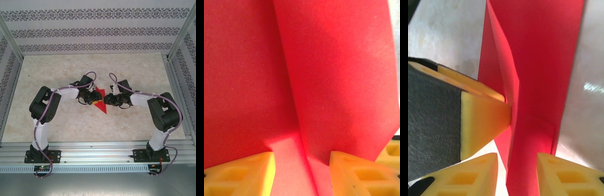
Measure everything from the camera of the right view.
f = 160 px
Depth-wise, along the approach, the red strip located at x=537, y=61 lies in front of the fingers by 1.7 inches.
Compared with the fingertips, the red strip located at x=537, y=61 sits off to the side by 0.5 inches right.
